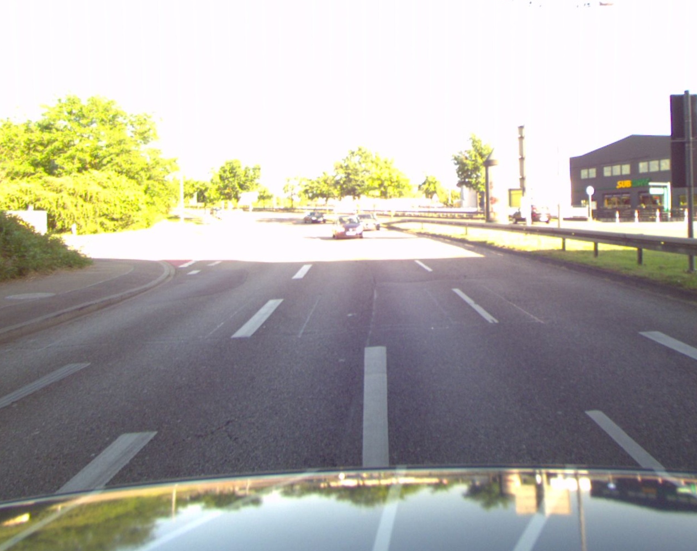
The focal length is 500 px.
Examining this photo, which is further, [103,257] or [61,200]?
[61,200]

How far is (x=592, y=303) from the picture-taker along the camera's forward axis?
8.22 m

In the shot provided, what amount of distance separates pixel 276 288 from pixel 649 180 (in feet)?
148

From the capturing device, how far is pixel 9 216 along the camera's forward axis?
17.5 metres

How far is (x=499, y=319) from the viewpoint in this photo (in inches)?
291

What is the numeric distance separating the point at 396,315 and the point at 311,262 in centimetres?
988

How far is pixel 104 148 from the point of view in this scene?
53778 mm

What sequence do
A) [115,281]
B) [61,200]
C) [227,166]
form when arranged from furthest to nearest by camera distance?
[227,166], [61,200], [115,281]

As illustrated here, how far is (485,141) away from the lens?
2044 inches

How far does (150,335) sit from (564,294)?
23.0 feet

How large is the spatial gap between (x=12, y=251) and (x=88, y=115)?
46.6 m

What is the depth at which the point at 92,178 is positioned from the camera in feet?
152

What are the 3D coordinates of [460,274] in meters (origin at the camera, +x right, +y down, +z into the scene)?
(2.90, -0.06, 12.42)

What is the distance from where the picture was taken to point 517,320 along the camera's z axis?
7.29 m

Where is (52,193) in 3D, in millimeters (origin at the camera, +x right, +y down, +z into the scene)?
(-23773, -6959, 43505)

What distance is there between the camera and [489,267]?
44.8ft

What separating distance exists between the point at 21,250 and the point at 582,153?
52.3 metres

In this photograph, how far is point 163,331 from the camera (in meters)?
8.11

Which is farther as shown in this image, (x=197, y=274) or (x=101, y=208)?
(x=101, y=208)

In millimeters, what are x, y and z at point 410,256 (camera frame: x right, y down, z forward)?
(2378, -758, 18210)

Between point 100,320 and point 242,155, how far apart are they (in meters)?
61.9

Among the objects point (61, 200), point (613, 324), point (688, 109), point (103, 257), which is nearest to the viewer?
point (613, 324)

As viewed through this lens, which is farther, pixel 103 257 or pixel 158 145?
pixel 158 145
